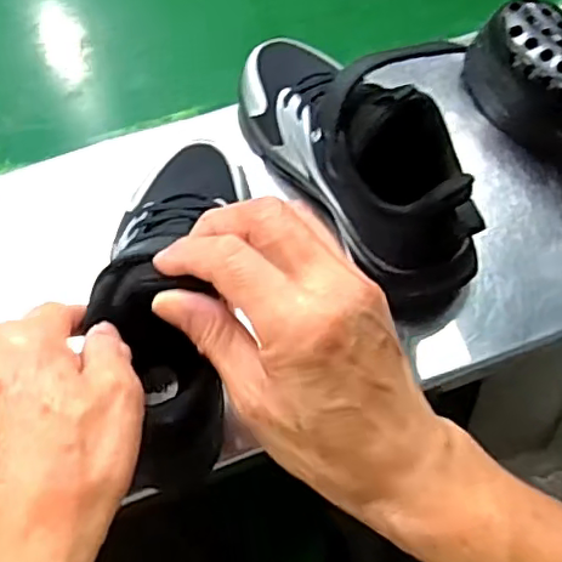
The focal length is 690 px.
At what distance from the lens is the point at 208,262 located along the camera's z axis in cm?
28.1

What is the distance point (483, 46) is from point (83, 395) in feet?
1.193

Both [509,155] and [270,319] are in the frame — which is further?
[509,155]

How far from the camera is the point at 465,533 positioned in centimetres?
27.6

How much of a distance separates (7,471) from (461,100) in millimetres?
398

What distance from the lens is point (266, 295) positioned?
0.266 metres

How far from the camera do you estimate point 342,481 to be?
278mm

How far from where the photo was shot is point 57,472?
0.813ft

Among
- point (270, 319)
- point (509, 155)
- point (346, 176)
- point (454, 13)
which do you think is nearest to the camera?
point (270, 319)

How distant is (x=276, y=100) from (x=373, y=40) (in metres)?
0.187

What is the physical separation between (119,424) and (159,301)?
0.056m

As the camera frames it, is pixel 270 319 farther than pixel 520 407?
No

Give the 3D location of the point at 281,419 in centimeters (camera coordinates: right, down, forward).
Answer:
(-0.1, 5.3, 27.5)

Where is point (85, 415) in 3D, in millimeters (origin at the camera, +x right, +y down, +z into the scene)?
(-75, 51, 262)

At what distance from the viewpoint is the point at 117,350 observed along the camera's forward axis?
30.5cm

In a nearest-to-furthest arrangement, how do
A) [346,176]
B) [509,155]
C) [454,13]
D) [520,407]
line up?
1. [346,176]
2. [509,155]
3. [454,13]
4. [520,407]

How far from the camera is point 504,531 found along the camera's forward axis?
27.8cm

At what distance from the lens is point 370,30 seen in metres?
0.579

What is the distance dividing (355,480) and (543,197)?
0.276 meters

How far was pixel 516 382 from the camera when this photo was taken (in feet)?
3.061

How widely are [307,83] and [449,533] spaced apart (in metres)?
0.267

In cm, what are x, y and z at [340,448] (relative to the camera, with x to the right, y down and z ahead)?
(2.2, 6.3, 27.1)
